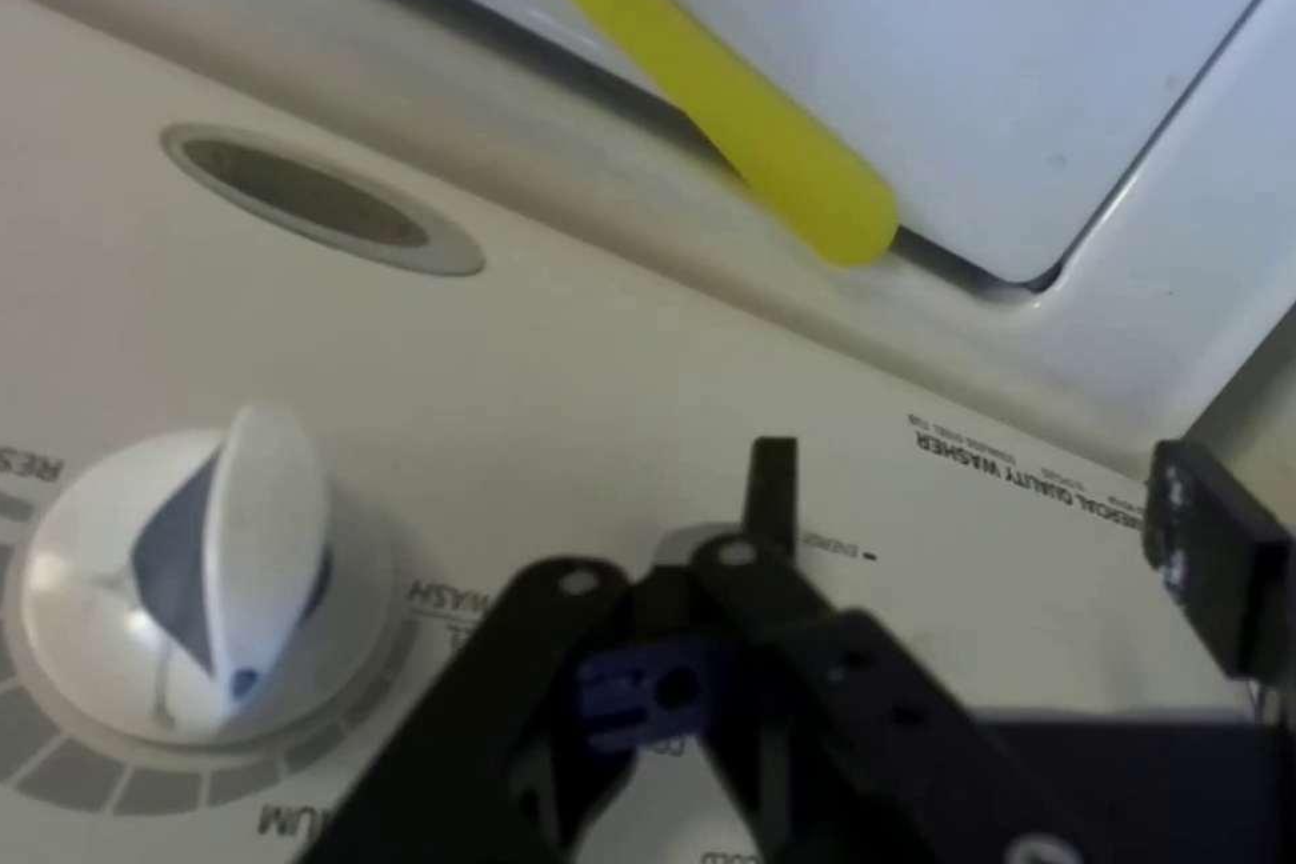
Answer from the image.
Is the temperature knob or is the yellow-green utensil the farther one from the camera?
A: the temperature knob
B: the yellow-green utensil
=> B: the yellow-green utensil
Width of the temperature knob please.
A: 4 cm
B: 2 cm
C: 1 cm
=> A: 4 cm
